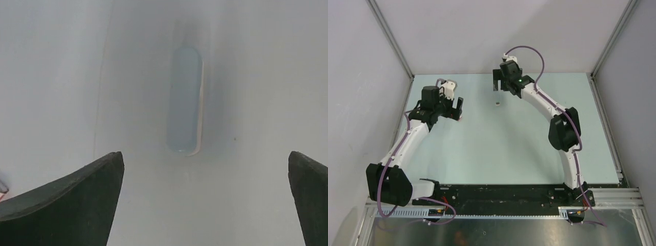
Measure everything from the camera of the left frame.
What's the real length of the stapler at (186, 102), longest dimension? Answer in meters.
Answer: 0.118 m
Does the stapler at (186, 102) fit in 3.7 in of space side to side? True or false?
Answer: True
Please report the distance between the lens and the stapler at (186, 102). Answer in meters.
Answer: 0.314 m
